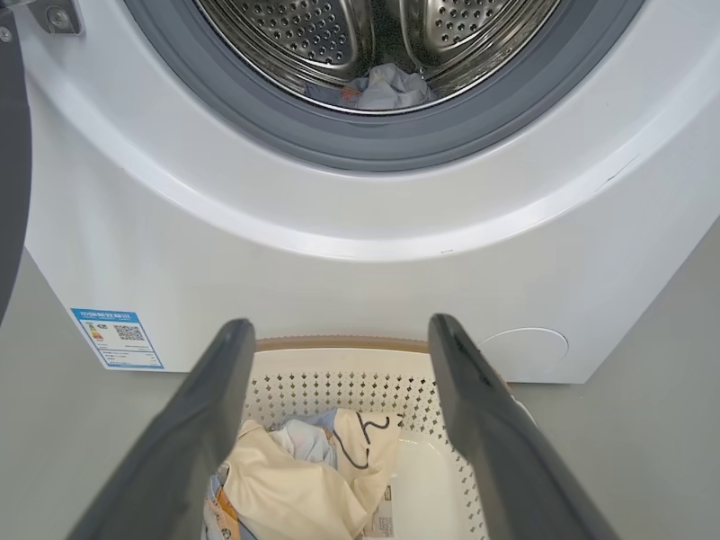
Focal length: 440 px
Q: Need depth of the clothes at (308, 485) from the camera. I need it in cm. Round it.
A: ~34cm
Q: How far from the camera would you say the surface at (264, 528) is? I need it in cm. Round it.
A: ~34cm
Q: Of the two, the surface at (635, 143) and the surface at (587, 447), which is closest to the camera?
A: The surface at (635, 143)
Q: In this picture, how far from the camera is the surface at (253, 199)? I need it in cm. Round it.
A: ~34cm
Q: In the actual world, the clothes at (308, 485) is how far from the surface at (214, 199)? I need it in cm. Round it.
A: ~23cm
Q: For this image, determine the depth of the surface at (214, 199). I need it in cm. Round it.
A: ~34cm
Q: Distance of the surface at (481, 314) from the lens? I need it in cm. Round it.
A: ~42cm
